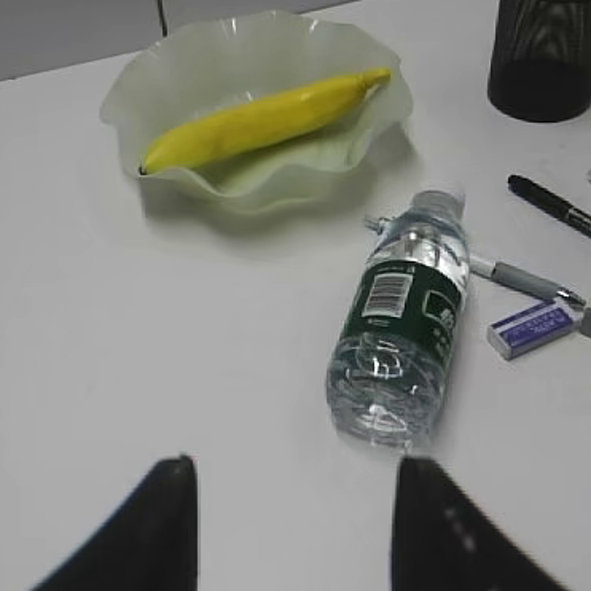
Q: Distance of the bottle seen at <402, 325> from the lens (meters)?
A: approx. 0.386 m
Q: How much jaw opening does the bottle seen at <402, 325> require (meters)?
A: approx. 0.057 m
